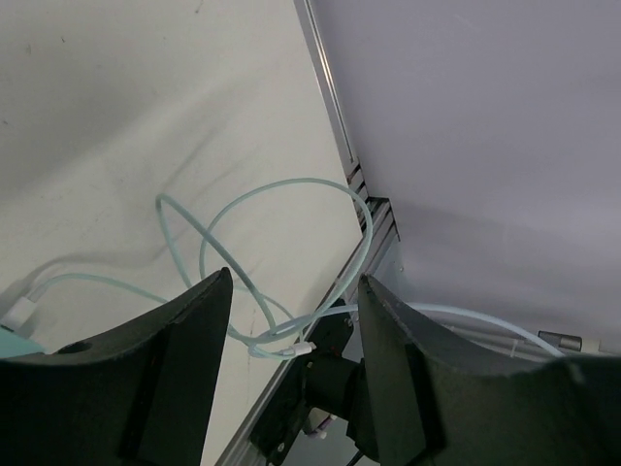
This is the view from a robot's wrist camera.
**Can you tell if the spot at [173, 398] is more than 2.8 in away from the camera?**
Yes

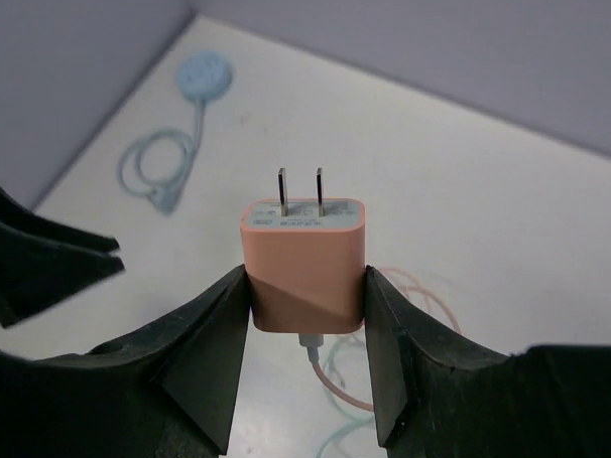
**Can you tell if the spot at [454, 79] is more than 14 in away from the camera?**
Yes

